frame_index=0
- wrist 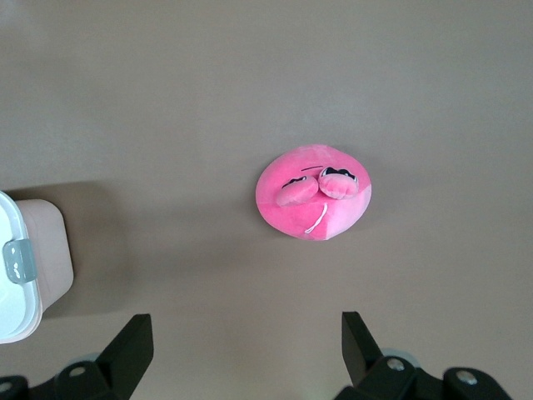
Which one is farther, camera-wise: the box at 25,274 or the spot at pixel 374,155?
The spot at pixel 374,155.
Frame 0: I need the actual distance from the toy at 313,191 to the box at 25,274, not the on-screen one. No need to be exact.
45cm.
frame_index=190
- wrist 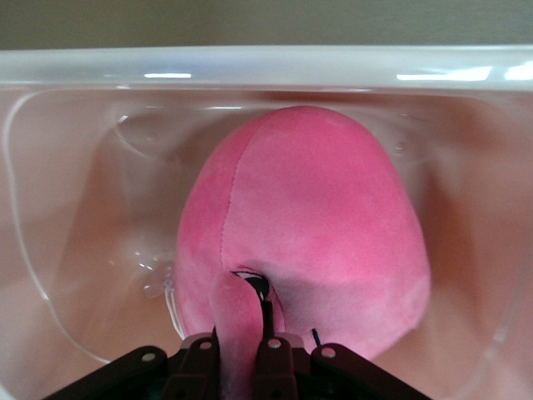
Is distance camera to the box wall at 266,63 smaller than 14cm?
Yes.
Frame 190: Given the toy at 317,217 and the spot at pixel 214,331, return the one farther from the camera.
The toy at 317,217.
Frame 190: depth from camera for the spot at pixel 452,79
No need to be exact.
11cm.
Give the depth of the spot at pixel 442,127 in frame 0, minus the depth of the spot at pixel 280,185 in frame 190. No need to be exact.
43cm.
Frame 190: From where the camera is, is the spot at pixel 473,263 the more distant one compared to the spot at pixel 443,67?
Yes.
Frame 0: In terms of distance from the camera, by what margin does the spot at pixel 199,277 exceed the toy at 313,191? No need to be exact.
21cm.
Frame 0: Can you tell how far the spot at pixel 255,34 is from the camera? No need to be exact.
57cm.
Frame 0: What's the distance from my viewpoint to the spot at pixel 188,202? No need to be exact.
62cm.
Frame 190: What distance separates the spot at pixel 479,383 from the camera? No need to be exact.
24cm.
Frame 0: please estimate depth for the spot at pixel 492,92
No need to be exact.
58cm.
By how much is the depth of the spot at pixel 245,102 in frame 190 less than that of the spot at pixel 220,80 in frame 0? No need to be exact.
33cm.
